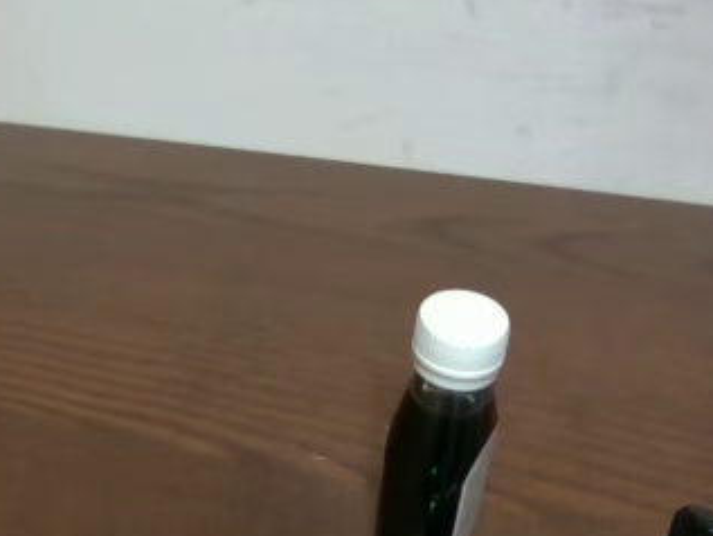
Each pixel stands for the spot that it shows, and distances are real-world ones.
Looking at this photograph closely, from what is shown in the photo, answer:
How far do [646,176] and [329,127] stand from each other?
25.4cm

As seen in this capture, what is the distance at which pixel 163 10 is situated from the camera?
0.59 m

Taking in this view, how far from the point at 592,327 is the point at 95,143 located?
1.458 feet

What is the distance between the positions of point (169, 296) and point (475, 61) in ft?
0.98

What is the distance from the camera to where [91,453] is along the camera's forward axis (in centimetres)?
32.2

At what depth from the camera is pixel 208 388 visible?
367mm

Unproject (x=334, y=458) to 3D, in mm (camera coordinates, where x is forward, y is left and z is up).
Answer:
(332, 11, -87)

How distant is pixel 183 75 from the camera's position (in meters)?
0.62

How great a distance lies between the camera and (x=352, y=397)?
1.214 ft

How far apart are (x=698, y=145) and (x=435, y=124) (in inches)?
7.76

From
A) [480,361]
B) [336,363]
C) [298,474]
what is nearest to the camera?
[480,361]

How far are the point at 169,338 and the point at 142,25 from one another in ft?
1.06

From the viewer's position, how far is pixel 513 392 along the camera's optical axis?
1.251ft

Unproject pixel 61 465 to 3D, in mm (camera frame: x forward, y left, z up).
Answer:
(314, 132, -88)

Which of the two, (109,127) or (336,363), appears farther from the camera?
(109,127)

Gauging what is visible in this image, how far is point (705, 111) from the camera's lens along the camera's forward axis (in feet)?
1.83

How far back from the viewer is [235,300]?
43.8 centimetres

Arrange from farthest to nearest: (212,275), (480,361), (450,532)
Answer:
(212,275) > (450,532) > (480,361)

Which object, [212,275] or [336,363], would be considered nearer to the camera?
[336,363]

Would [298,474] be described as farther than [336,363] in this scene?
No

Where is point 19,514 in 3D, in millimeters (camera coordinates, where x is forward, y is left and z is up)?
(289, 140, -102)

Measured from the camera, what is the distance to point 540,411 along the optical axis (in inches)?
14.60

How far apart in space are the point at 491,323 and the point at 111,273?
0.29 meters
